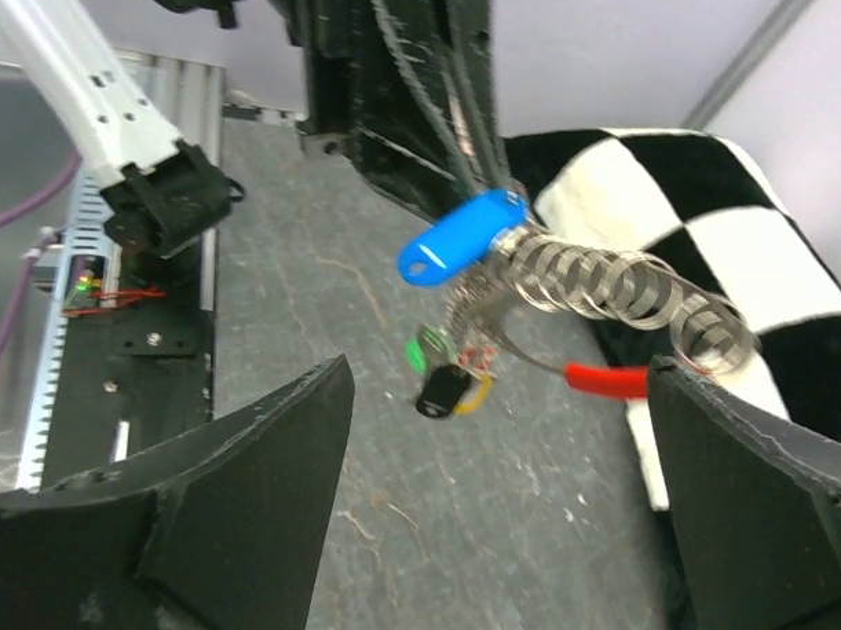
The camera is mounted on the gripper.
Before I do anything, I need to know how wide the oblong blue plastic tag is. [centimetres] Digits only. 1.8
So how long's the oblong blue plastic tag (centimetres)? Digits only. 4.8
